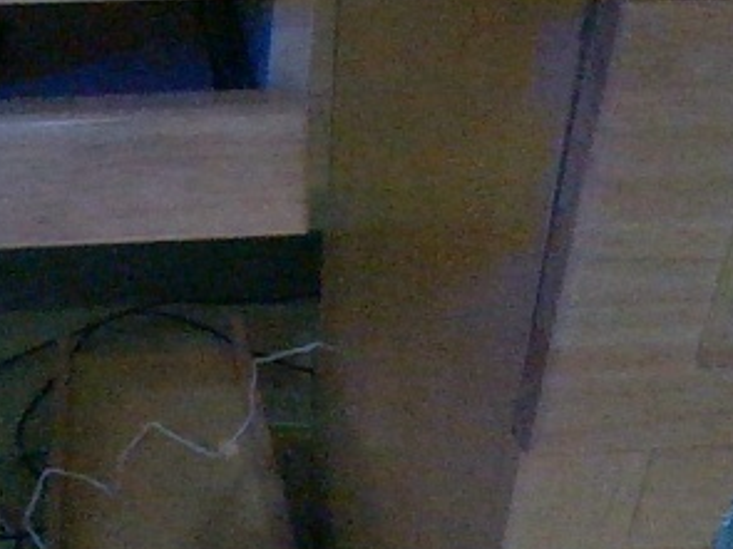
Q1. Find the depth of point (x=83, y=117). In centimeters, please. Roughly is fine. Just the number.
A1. 33

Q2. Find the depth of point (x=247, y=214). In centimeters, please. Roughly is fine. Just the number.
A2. 36

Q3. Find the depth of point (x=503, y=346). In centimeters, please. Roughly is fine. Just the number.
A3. 46

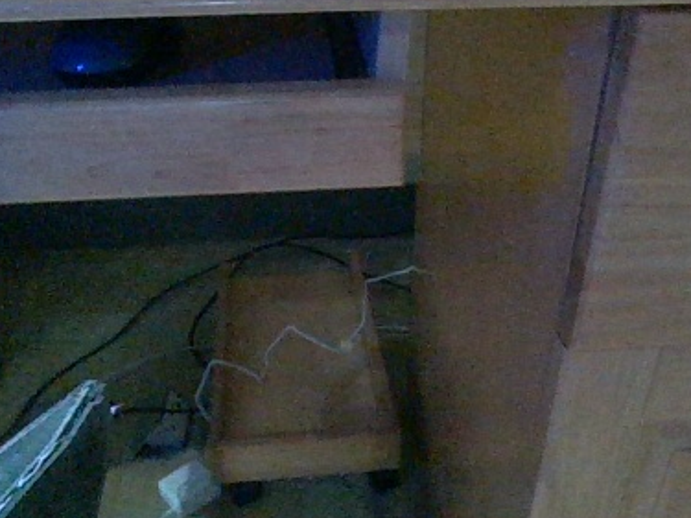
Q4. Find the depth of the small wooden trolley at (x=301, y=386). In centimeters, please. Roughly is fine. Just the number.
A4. 97

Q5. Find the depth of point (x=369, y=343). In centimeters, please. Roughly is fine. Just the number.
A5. 103

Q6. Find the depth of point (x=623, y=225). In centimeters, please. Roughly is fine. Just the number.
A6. 38

